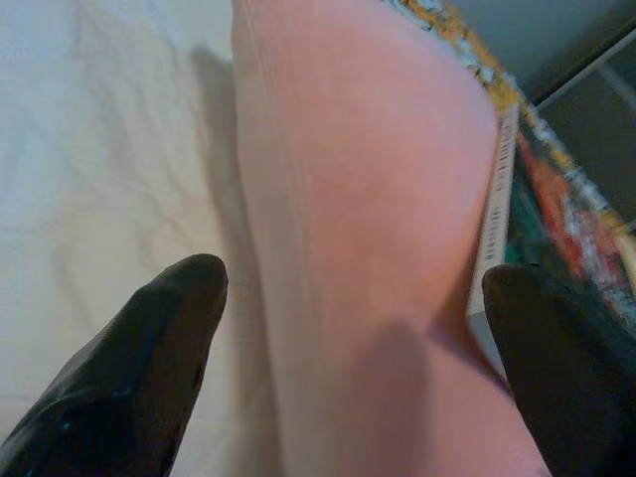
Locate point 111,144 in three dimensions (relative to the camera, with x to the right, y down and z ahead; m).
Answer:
(-0.120, -0.054, 0.230)

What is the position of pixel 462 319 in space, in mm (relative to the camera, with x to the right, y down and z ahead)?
(47, 27, 136)

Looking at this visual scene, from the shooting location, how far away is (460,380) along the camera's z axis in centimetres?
12.5

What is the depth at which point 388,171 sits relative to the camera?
0.551 feet

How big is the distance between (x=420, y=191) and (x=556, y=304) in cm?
9.2

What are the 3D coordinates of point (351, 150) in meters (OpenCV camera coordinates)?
(0.013, -0.039, 0.177)

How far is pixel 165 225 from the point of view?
0.731 feet

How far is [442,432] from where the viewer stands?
0.391 feet

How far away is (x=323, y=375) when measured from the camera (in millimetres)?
147

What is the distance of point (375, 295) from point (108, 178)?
161 millimetres

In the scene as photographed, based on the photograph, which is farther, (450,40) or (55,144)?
(450,40)

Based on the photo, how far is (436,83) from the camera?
0.226 m

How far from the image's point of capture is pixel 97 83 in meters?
0.247

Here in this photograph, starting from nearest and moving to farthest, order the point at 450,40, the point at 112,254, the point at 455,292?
the point at 455,292
the point at 112,254
the point at 450,40

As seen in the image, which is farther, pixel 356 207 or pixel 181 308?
pixel 356 207

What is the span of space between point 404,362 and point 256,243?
11.5 cm

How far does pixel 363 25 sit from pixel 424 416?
207 mm

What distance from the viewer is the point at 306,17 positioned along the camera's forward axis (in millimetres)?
228

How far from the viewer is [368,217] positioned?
161mm

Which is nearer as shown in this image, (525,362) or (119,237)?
(525,362)

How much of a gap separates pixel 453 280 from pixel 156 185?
0.174m

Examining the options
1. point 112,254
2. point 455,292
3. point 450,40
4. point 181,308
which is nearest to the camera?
point 181,308

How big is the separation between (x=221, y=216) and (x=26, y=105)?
0.114 meters
